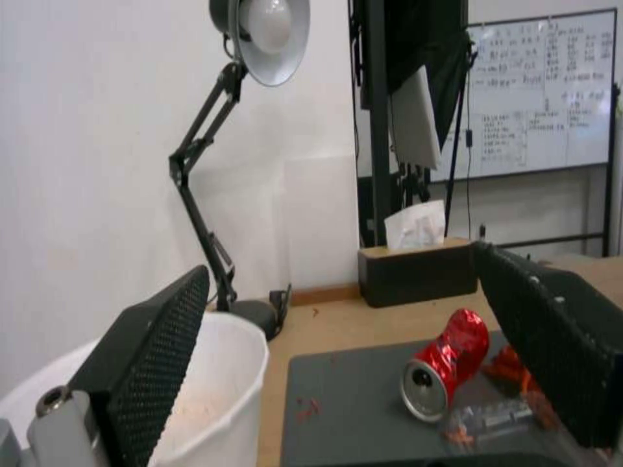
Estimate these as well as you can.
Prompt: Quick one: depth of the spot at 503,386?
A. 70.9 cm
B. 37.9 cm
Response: B

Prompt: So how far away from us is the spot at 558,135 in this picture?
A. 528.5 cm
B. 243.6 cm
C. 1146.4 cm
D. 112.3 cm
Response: B

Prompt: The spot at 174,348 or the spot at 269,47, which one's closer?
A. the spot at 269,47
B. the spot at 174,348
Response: B

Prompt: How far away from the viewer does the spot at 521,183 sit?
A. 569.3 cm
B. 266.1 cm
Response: B

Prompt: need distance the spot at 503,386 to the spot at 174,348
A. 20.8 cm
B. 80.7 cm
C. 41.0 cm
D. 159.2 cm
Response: C

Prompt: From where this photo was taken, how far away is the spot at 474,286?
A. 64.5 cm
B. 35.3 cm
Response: A

